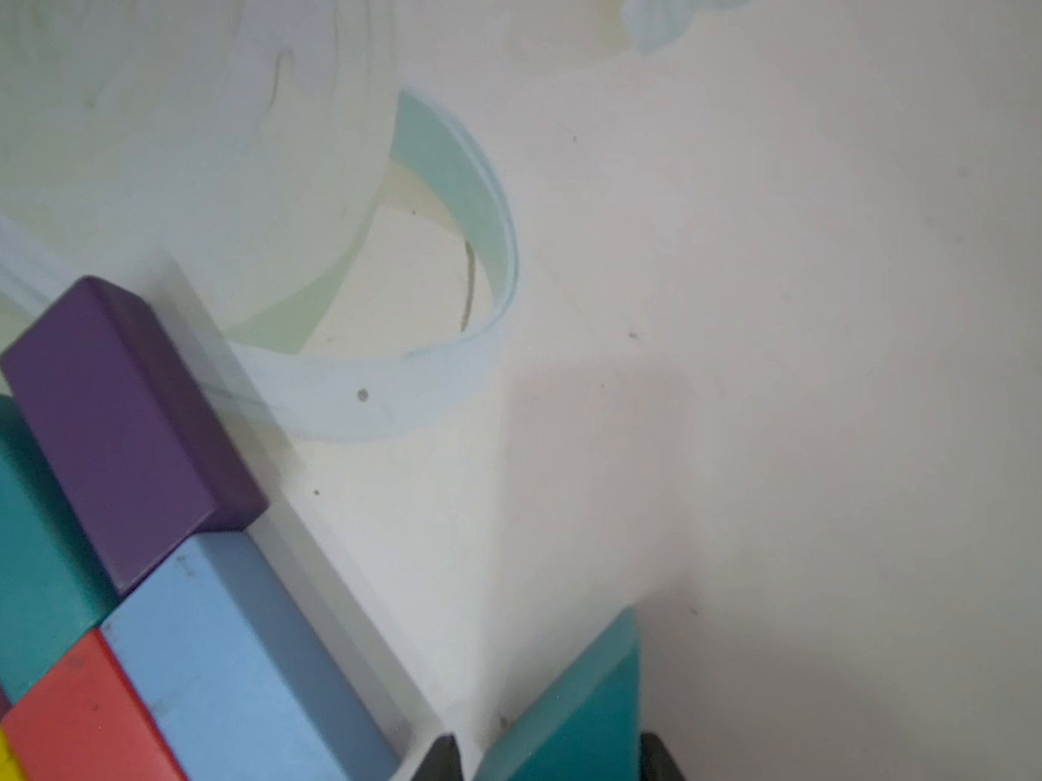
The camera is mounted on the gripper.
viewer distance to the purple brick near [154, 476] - 10.5 cm.
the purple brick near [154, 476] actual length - 5.8 cm.
